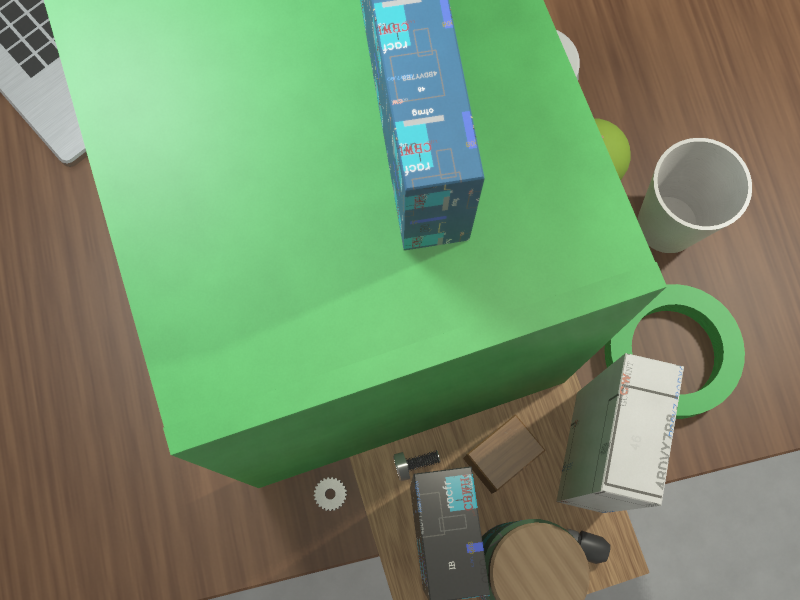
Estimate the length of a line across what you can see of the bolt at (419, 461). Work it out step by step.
True size: about 3.7 cm
Edges: (396, 468), (439, 457)
Apparent size = sqrt((439 - 396)^2 + (468 - 457)^2) = 44 px
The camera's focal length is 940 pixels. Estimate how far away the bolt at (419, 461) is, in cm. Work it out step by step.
Depth = focal length * true size / apparent size = 940 * 3.7 / 44 = 79.0 cm
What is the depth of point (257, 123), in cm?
51.5
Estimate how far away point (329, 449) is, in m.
0.680
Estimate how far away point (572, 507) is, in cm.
77.0
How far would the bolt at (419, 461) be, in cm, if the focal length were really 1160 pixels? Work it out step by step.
Depth = focal length * true size / apparent size = 1160 * 3.7 / 44 = 97.5 cm
